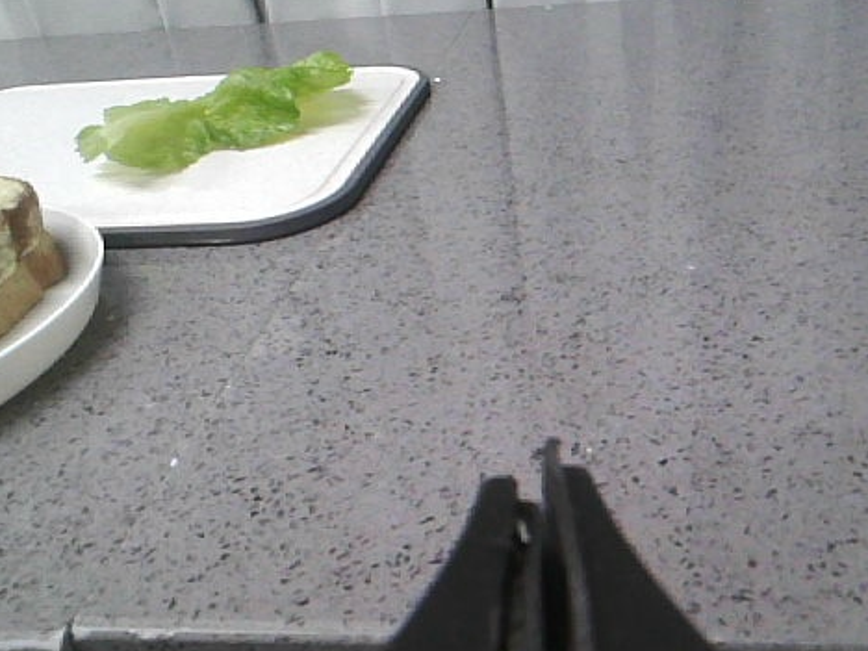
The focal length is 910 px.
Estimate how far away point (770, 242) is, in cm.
33.9
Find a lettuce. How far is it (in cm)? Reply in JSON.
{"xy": [256, 106], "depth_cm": 47.2}
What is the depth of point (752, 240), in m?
0.342
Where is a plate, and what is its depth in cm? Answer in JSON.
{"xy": [47, 332], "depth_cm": 28.7}
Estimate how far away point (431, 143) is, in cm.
46.8
